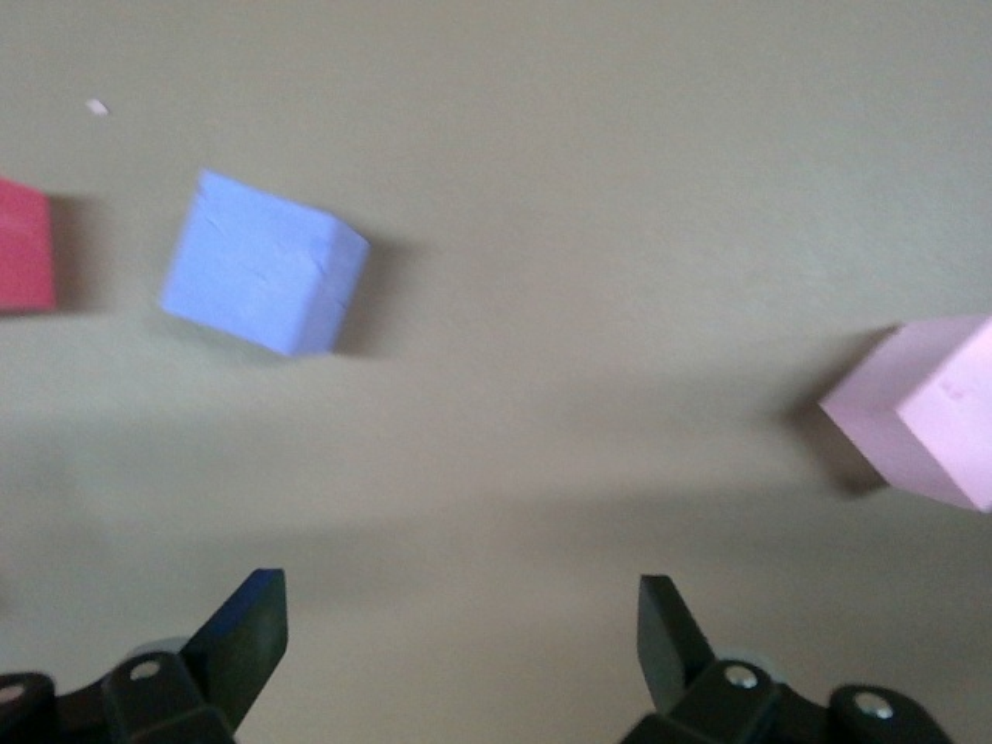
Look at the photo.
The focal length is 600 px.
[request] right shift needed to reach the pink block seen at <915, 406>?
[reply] yes
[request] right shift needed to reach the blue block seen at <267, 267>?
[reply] no
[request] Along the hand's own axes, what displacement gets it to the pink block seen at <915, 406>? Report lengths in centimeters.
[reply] The fingertips will meet the pink block seen at <915, 406> after a gripper-frame move of 18.7 cm to the right, 4.2 cm up and 9.4 cm forward.
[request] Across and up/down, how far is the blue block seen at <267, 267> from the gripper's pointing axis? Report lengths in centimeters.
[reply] You'd move 8.8 cm to the left and 10.1 cm up.
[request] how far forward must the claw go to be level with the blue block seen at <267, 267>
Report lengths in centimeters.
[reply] That'd be 9.7 cm.
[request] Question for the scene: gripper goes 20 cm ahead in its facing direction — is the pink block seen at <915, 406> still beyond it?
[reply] no
